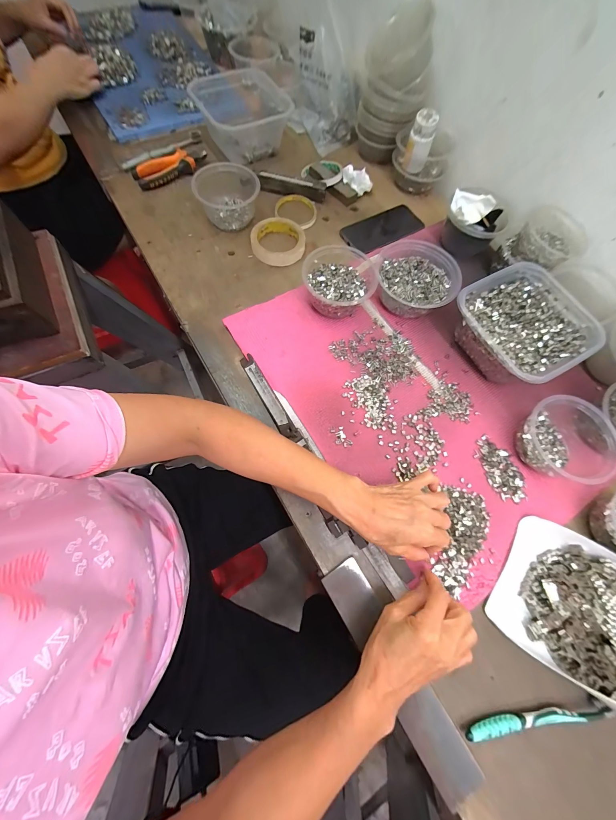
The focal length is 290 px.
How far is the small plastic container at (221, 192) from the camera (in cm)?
53.9
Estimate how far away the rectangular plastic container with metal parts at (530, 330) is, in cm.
45.8
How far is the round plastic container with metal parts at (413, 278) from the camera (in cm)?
48.8
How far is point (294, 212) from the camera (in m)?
0.574
